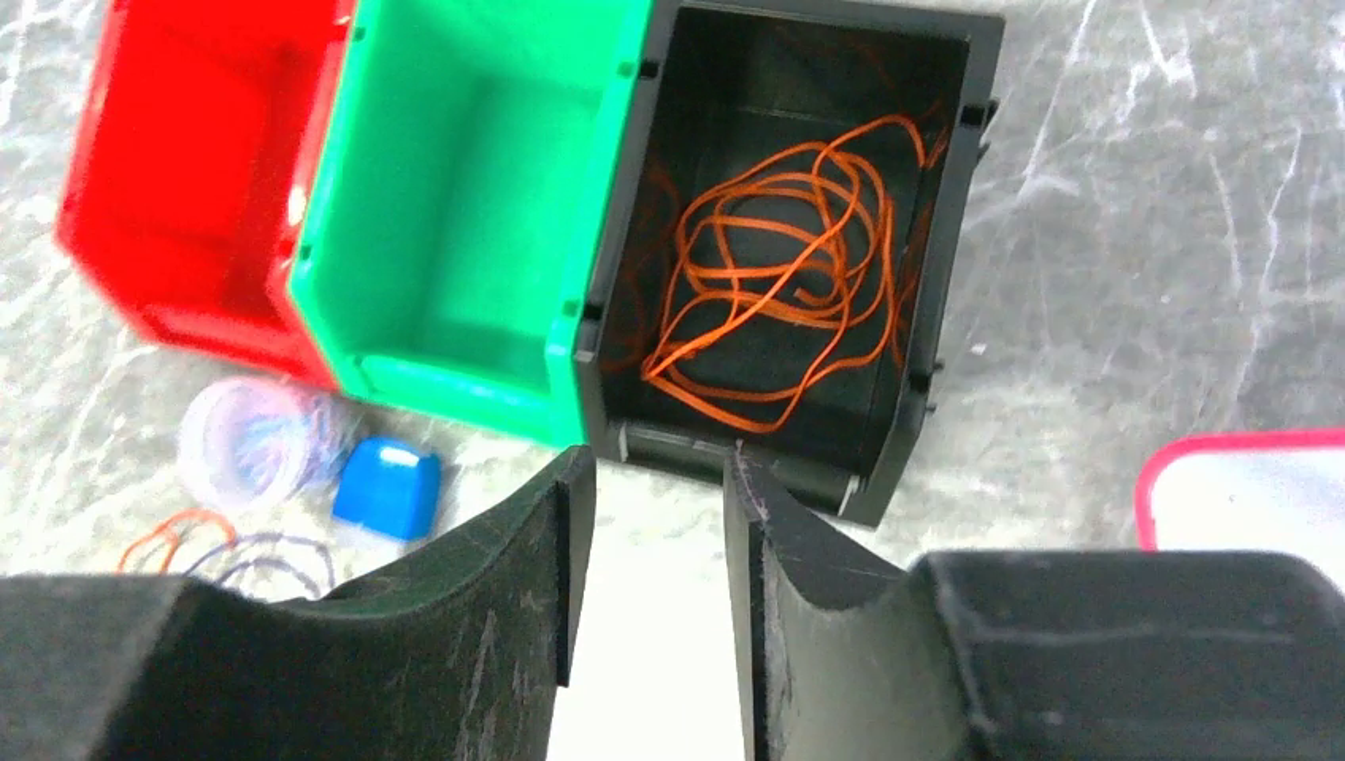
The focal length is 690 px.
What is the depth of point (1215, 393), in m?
0.274
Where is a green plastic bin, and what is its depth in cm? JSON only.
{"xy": [487, 83], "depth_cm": 34.0}
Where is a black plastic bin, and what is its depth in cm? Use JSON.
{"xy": [768, 72], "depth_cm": 27.6}
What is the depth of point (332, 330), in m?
0.282
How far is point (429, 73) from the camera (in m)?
0.304
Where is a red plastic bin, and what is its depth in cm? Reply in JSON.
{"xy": [216, 72], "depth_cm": 33.6}
